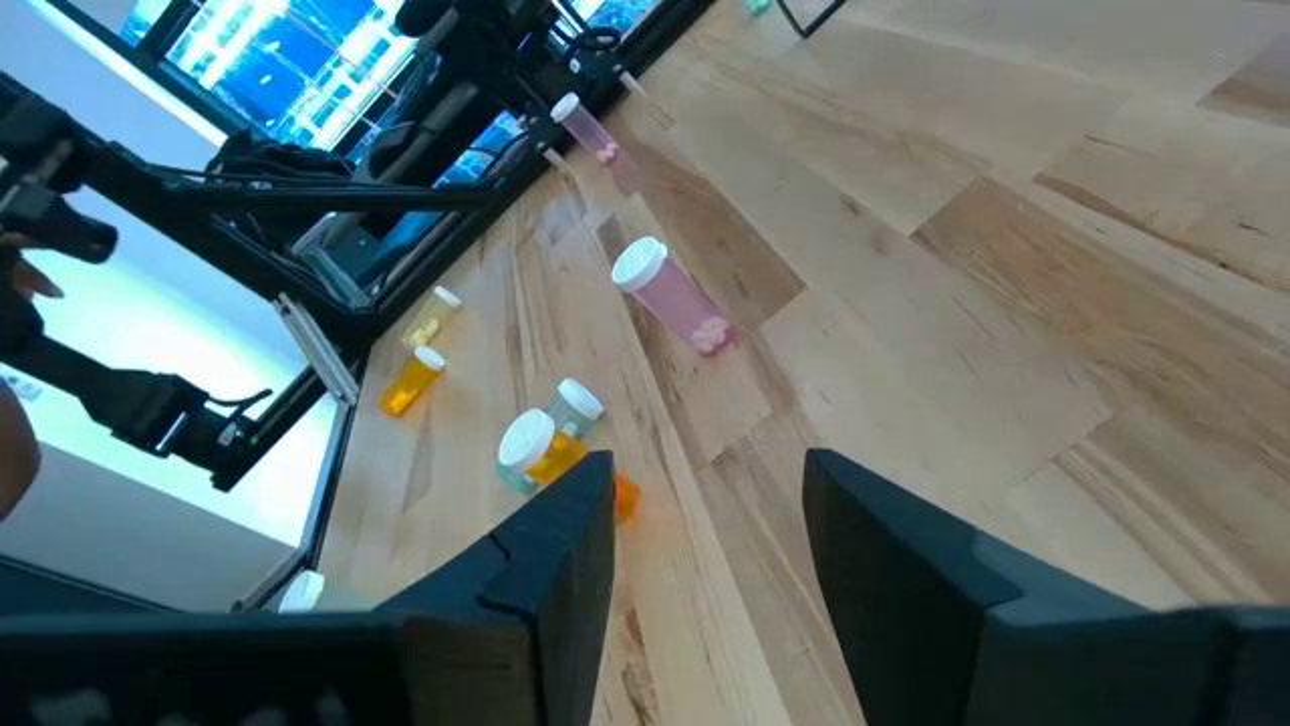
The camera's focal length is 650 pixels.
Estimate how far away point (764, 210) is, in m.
0.36
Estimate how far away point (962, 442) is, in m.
0.21
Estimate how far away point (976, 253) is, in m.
0.25
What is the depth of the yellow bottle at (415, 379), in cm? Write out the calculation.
Real size ≈ 6.6 cm
Opposite edges: (390, 414), (435, 352)
Size in the image = √((435 − 390)² + (414 − 352)²) = 77 px
Depth = focal length × real size / size in the image = 650 × 6.6 / 77 = 55.7 cm
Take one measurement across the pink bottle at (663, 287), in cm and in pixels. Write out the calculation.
Real size ≈ 6.7 cm
Opposite edges: (626, 250), (723, 347)
Size in the image = √((723 − 626)² + (347 − 250)²) = 137 px
